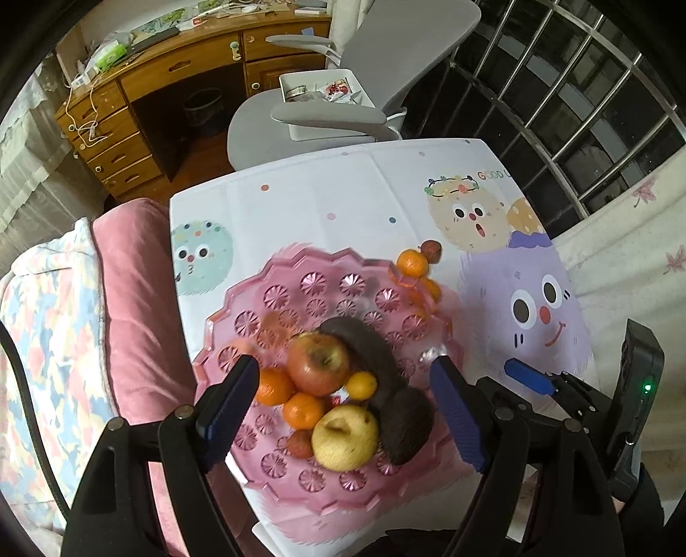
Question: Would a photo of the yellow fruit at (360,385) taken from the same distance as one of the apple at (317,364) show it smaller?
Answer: yes

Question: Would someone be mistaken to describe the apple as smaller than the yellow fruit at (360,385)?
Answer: yes

